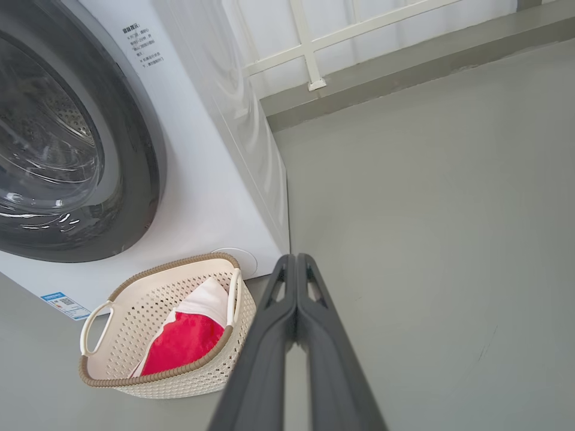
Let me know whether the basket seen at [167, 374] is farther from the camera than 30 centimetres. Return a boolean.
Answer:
True
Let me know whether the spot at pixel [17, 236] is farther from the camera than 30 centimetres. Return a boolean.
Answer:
True
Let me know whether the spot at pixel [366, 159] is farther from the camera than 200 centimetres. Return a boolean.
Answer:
False
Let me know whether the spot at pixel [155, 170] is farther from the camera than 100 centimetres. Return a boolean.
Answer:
False
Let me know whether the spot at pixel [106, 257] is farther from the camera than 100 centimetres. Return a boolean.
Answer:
False
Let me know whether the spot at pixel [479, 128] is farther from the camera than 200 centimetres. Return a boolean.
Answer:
False
